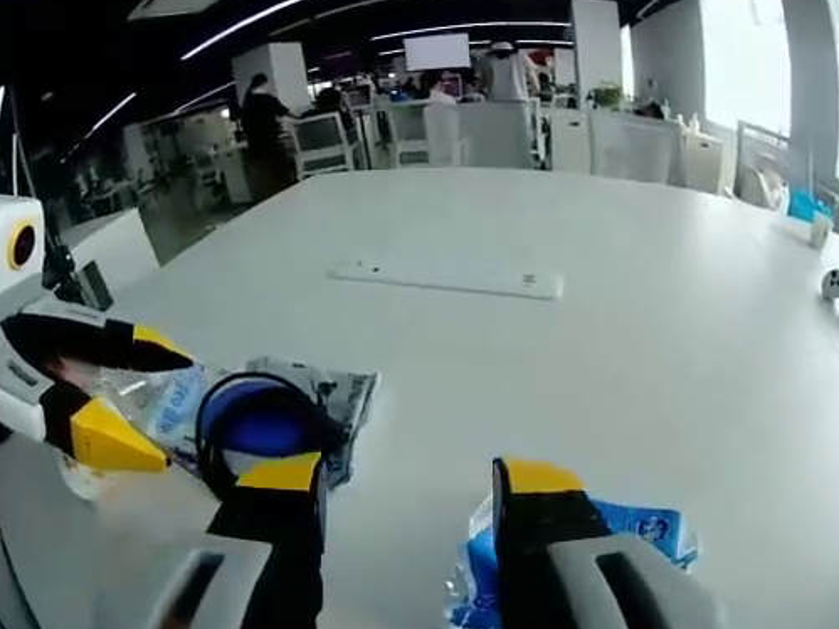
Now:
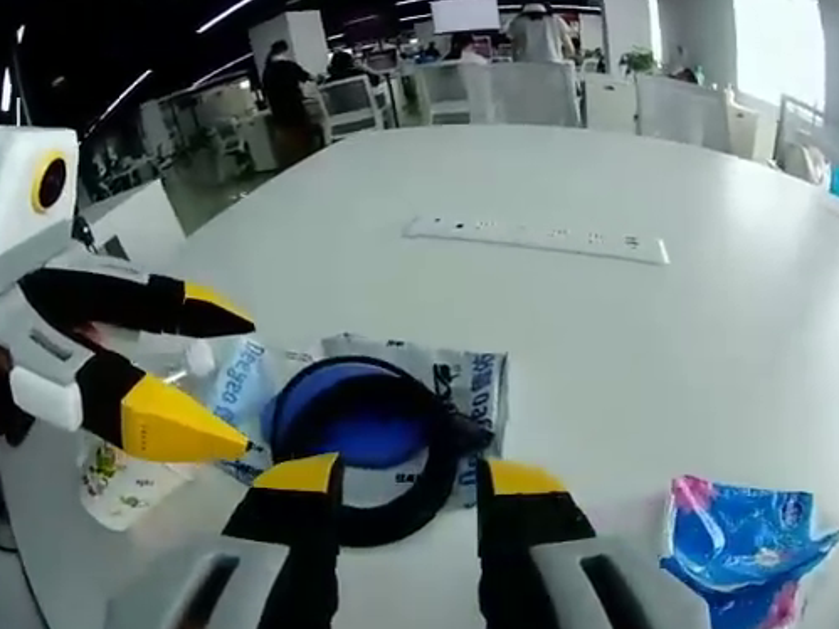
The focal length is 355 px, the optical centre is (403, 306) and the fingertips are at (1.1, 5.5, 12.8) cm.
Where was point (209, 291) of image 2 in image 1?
[154, 333]
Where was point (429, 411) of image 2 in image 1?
[310, 416]
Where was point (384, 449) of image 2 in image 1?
[275, 445]
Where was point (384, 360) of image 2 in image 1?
[282, 377]
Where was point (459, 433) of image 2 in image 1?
[331, 432]
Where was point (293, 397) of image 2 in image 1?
[211, 405]
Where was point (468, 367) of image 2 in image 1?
[347, 385]
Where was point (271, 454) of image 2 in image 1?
[197, 453]
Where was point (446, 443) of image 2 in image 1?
[324, 440]
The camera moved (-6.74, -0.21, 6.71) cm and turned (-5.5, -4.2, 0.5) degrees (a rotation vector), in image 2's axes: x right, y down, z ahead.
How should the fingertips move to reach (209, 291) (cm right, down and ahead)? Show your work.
Match in image 1: (154, 333)
Lens distortion: too large to triangulate
Depth by eye ≈ 18.3 cm
Right of the camera ≈ -11.2 cm
Down from the camera ≈ -0.8 cm
From the fingertips = (right, down, depth) - fingertips = (-11.2, -0.8, 18.3) - (1.1, 5.5, 12.8) = (-12.3, -6.3, 5.5) cm
Would closing now pinch that exact spot? no
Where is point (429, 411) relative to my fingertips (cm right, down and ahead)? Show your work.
Match in image 1: (310, 416)
Lens distortion: too large to triangulate
Depth by eye ≈ 19.7 cm
Right of the camera ≈ 1.5 cm
Down from the camera ≈ 6.0 cm
From the fingertips = (right, down, depth) - fingertips = (1.5, 6.0, 19.7) - (1.1, 5.5, 12.8) = (0.4, 0.5, 6.9) cm
Would closing now pinch that exact spot? no
